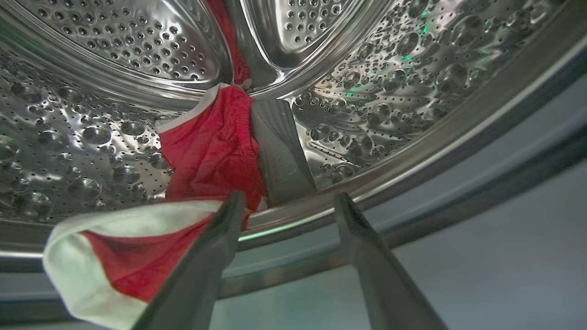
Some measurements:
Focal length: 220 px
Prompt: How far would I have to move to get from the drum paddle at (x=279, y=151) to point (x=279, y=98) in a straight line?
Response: My estimate is 10.6cm.

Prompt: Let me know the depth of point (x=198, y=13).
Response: Roughly 25.9cm.

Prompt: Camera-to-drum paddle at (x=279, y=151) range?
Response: Somewhere near 27.6cm.

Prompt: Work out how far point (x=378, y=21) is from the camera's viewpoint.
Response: 27.2cm, roughly.

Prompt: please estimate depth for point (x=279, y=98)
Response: Somewhere near 33.7cm.

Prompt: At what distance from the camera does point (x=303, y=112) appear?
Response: Roughly 31.8cm from the viewpoint.

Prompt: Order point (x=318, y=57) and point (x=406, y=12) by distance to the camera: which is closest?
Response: Point (x=406, y=12) is closer to the camera.

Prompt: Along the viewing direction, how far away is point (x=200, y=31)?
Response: 27.6cm.

